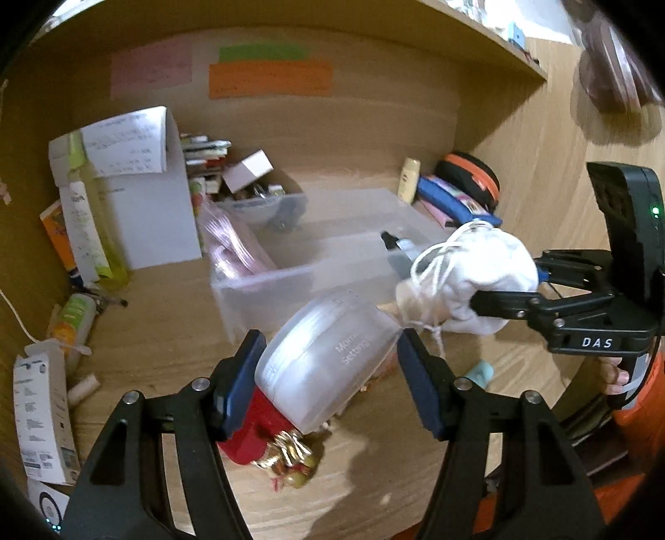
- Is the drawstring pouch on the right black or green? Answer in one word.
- White
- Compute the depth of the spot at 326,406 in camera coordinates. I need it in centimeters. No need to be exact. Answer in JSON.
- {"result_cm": 8}
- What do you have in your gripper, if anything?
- A translucent, frosted plastic container is between my gripper's jaws.
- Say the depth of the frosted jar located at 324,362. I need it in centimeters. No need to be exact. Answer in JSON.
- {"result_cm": 8}
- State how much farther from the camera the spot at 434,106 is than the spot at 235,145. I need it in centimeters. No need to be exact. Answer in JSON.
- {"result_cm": 7}
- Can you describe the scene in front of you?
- I see a cluttered wooden shelf or cubby with a clear plastic bin in the middle, surrounded by bottles, papers, boxes and other small items. Coloured paper notes are stuck to the back panel, and a shelf runs across the top. On the right, a hand in an orange sleeve is working another black gripper near a white drawstring pouch.
